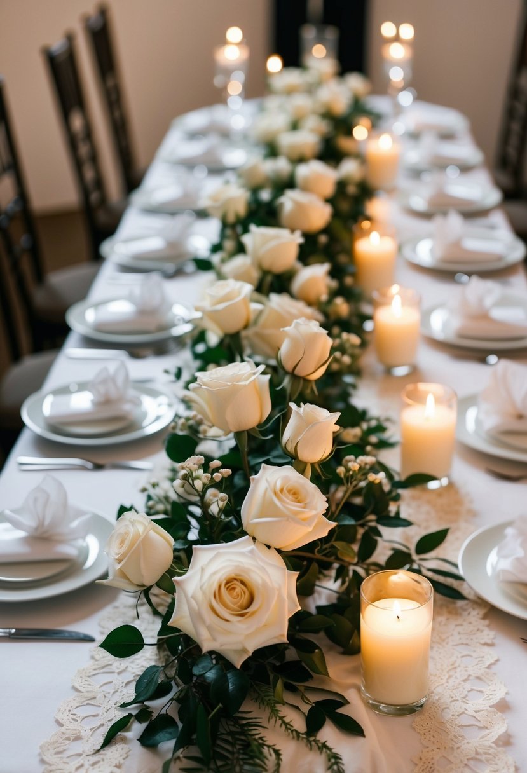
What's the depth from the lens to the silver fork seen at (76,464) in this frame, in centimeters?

The depth is 201.8 cm.

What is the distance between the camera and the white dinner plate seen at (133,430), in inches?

81.9 in, roughly.

